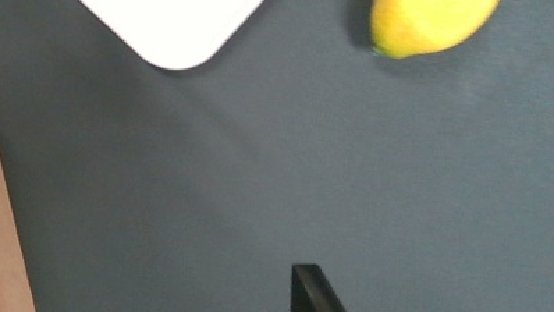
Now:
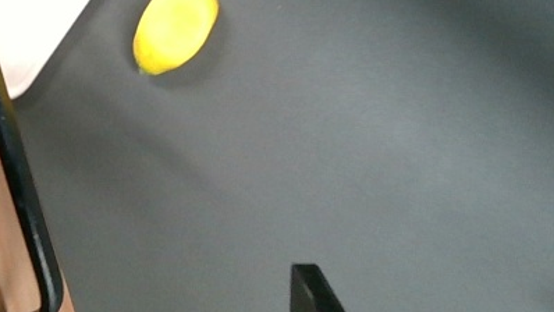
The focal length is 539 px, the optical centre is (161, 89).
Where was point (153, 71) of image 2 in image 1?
[395, 53]
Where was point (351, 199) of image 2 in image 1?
out of view
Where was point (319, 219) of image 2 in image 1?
out of view
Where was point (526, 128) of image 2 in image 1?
out of view
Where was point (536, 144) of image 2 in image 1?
out of view
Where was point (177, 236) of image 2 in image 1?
[373, 262]
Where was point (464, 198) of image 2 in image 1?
out of view
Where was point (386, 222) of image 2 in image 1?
out of view
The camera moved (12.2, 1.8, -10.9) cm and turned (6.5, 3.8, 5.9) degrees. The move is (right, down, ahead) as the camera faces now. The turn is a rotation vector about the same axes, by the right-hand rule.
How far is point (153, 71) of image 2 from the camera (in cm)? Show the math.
In image 1: (395, 53)
Lens distortion: small
Corrected for the turn = (395, 53) rotated by (-6.5, -3.8, -5.9) degrees = (351, 93)
Parallax in x = 351 − 153 = 198 px
Pixels from centre = 351 − 161 = 190 px
Depth = (focal length × move right − pixels from centre × move ahead) / parallax = (539 × 12.2 − 190 × (-10.9)) / 198 = (6575.8 − (-2071)) / 198 = 8646.8 / 198 = 43.7 cm
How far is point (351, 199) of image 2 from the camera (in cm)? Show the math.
In image 1: out of view, so can't triangulate
Estimated depth ≈ 45.6 cm
